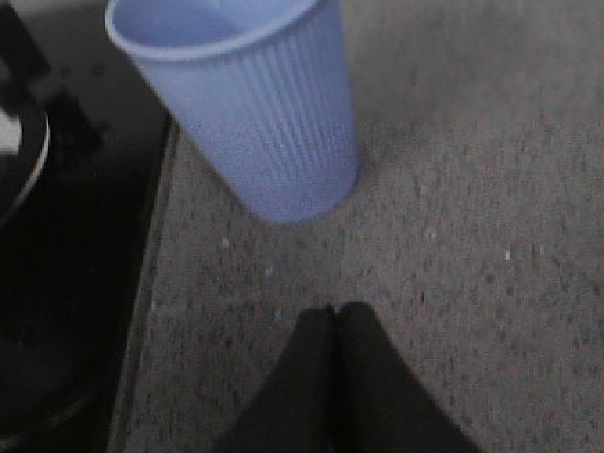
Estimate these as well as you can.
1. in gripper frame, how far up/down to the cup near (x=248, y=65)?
Up 1.1 in.
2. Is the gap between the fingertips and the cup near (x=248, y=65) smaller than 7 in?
Yes.
